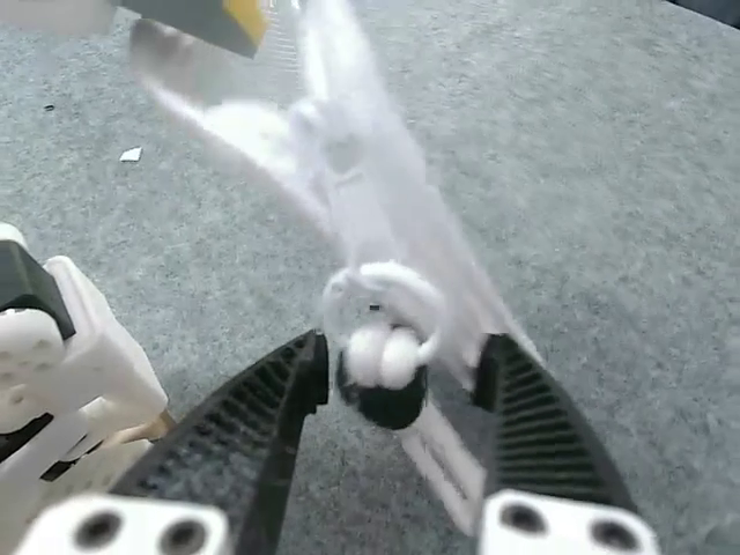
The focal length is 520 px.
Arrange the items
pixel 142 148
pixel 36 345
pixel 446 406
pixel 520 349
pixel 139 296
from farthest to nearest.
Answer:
pixel 142 148
pixel 139 296
pixel 446 406
pixel 36 345
pixel 520 349

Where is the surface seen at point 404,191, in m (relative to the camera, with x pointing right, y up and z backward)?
(0.011, 0.022, -0.146)

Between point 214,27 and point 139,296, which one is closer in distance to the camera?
point 214,27

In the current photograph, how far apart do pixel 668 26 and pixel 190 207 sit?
0.409m

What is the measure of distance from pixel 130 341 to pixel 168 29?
14.8 cm

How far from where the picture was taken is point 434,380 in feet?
0.902

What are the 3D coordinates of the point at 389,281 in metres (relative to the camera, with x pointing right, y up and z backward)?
(0.007, -0.003, -0.140)

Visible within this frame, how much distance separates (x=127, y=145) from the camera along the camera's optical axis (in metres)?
0.408

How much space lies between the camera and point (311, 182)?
143 millimetres

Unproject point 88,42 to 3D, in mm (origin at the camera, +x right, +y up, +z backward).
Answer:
(-260, 218, -500)

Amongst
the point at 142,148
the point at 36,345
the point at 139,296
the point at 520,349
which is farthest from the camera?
the point at 142,148

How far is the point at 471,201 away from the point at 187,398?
210mm

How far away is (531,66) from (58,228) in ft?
1.223

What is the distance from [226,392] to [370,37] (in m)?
0.420

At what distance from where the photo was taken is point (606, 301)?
29.5 cm

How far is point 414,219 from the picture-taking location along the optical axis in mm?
147

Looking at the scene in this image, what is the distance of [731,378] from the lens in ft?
0.868

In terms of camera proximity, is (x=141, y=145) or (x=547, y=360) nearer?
(x=547, y=360)

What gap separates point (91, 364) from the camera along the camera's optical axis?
200 millimetres

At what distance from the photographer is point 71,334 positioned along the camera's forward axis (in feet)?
0.631

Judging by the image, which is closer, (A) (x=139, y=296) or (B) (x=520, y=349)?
(B) (x=520, y=349)

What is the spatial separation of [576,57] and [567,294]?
0.226m

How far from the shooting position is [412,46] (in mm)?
447
